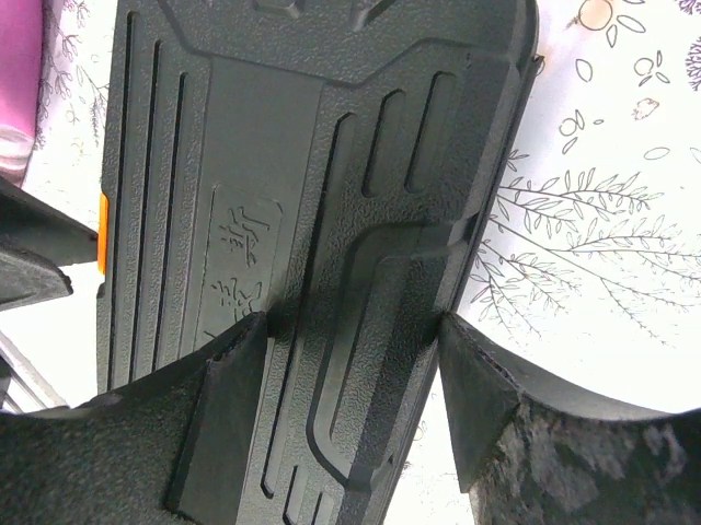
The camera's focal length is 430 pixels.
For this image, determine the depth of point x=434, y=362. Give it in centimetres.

14.9 cm

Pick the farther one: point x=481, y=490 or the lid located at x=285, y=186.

the lid located at x=285, y=186

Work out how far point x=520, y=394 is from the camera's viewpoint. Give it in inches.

3.0 in

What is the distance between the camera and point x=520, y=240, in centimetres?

17.0 cm

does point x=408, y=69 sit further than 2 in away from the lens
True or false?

true

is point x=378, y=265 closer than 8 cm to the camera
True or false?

false

